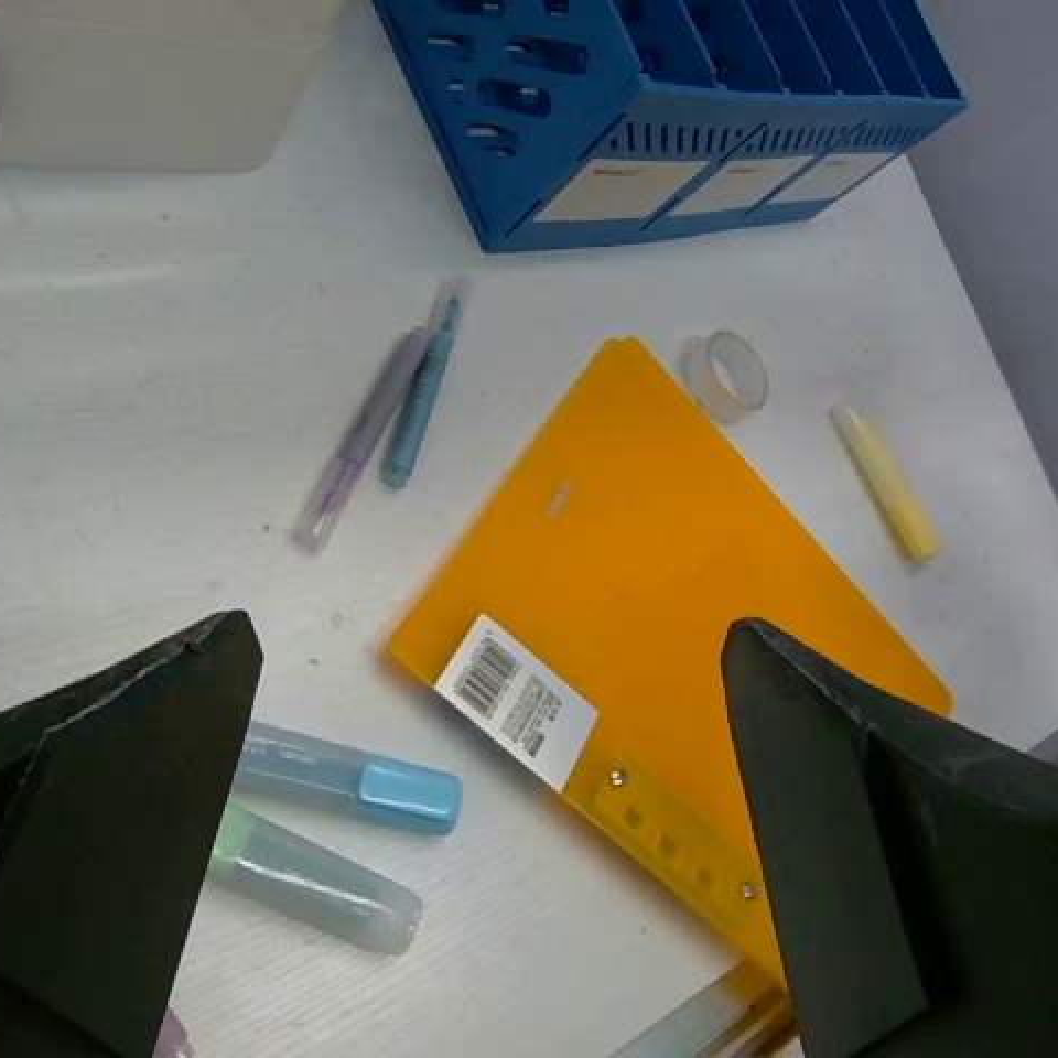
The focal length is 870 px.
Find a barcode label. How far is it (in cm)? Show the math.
Location: (492, 682)
Endpoints: (459, 650), (580, 753)
Span in pixels = √((580 - 459)² + (753 - 650)²) = 159 px
Physical span ≈ 7.0 cm
Depth = focal length · physical span / span in pixels = 870 · 7.0 / 159 = 38.3 cm
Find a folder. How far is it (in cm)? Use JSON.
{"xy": [569, 627], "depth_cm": 40.3}
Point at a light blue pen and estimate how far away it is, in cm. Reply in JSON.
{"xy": [408, 435], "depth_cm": 37.9}
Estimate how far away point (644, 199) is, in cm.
45.6
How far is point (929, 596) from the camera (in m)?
0.574
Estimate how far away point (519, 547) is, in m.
0.402
